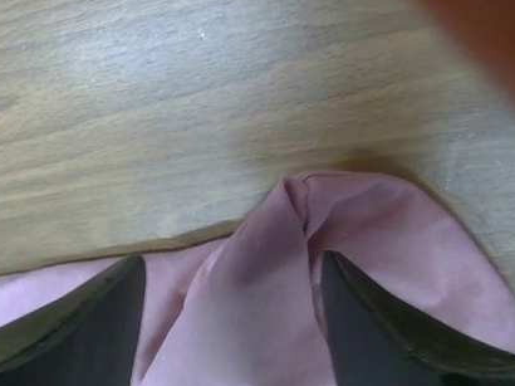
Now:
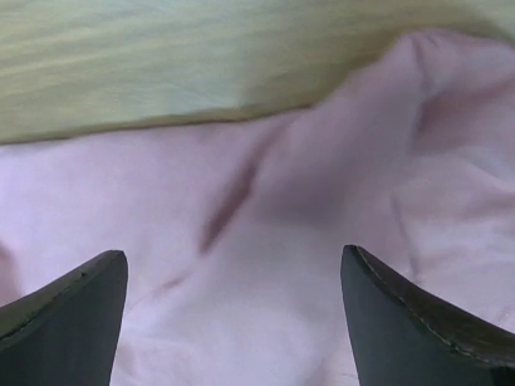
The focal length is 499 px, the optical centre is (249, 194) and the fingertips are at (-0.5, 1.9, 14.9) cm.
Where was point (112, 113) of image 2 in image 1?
[62, 242]
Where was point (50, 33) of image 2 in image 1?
[5, 173]
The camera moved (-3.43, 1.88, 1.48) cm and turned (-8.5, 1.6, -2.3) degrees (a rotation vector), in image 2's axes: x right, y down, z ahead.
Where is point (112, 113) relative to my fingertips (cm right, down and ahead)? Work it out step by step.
Match in image 1: (62, 242)
Lens distortion: small
Corrected for the turn = (62, 242) rotated by (8.5, -1.6, 2.3) degrees = (46, 160)
Disparity in x = 46 - 112 = -66 px
Pixels from centre = 46 - 249 = -203 px
Depth = (focal length × move right - pixels from centre × move ahead) / disparity = (499 × (-3.43) - (-203) × 1.48) / (-66) = (-1711.57 - (-300.44)) / (-66) = -1411.13 / (-66) = 21.4 cm
Right of the camera = (x - centre x) × depth / focal length = (112 - 249) × 21.4 / 499 = -5.9 cm
Down from the camera = (y - centre y) × depth / focal length = (113 - 194) × 21.4 / 499 = -3.5 cm
Offset = (right, down, depth) - fingertips = (-5.9, -3.5, 21.4) - (-0.5, 1.9, 14.9) = (-5.4, -5.4, 6.5) cm
Is that point where the fingertips would close? no
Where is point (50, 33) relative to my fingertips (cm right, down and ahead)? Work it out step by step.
Match in image 1: (5, 173)
Lens distortion: small
Corrected for the turn = (5, 173) rotated by (8.5, -1.6, 2.3) degrees = (-15, 86)
Disparity in x = -15 - 50 = -65 px
Pixels from centre = -15 - 249 = -264 px
Depth = (focal length × move right - pixels from centre × move ahead) / disparity = (499 × (-3.43) - (-264) × 1.48) / (-65) = (-1711.57 - (-390.72)) / (-65) = -1320.85 / (-65) = 20.3 cm
Right of the camera = (x - centre x) × depth / focal length = (50 - 249) × 20.3 / 499 = -8.1 cm
Down from the camera = (y - centre y) × depth / focal length = (33 - 194) × 20.3 / 499 = -6.5 cm
Offset = (right, down, depth) - fingertips = (-8.1, -6.5, 20.3) - (-0.5, 1.9, 14.9) = (-7.6, -8.4, 5.4) cm
Is that point where the fingertips would close? no
